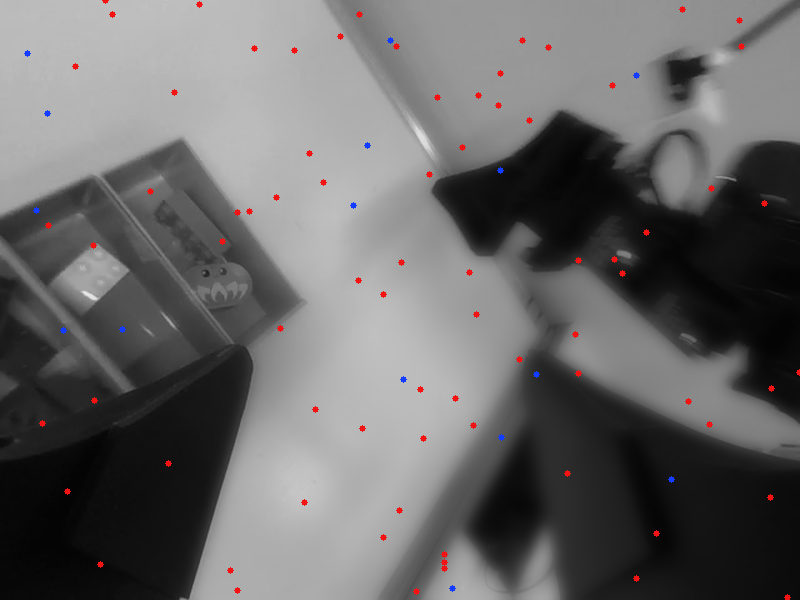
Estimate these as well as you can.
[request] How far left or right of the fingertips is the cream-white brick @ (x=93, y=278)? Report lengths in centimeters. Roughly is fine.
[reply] left: 23 centimetres
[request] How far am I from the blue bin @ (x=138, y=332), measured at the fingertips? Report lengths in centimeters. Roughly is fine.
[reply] 33 centimetres
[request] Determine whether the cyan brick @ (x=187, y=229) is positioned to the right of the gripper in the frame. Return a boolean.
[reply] false
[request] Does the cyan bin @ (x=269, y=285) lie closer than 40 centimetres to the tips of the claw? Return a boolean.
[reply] true
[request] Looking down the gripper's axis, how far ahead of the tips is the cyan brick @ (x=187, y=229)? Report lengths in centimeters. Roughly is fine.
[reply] 23 centimetres
